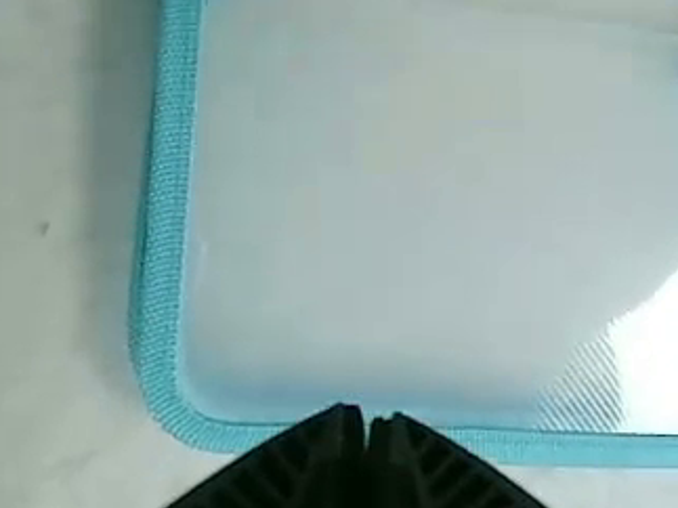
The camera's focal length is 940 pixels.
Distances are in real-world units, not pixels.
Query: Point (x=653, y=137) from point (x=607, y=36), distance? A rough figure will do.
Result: 3 centimeters
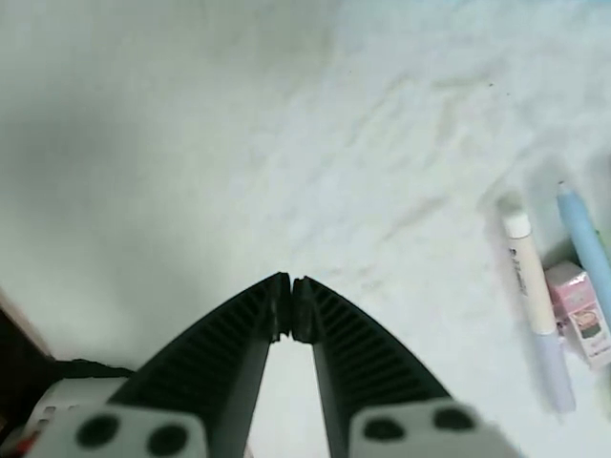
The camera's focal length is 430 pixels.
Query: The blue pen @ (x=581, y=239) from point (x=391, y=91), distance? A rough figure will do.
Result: 11 centimeters
